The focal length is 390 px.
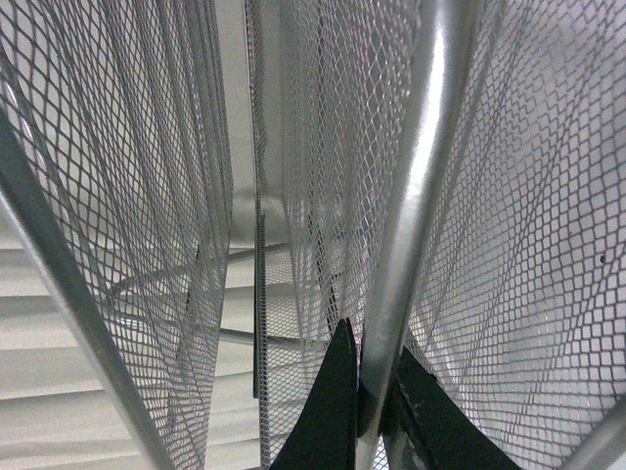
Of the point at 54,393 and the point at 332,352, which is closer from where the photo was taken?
the point at 332,352

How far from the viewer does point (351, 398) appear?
0.070 meters

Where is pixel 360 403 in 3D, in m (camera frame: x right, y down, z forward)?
(0.010, 0.034, 0.080)

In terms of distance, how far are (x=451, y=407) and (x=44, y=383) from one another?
2.026ft

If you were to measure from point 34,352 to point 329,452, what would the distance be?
0.573m

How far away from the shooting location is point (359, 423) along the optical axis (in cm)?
8.3

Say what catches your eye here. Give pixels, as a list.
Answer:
- silver wire-mesh rack (429, 147)

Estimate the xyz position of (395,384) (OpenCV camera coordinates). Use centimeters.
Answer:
(1.6, 2.8, 7.6)

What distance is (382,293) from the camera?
0.071 m

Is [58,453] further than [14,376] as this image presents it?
Yes

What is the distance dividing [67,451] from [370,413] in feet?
2.442

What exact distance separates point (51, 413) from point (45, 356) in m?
0.121

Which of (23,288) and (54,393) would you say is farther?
(54,393)

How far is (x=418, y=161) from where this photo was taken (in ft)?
0.202

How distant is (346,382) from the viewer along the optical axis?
0.073 m

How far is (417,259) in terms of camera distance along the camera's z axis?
0.067 metres

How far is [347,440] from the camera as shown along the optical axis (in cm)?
6.2

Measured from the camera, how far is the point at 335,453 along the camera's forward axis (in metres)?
0.060
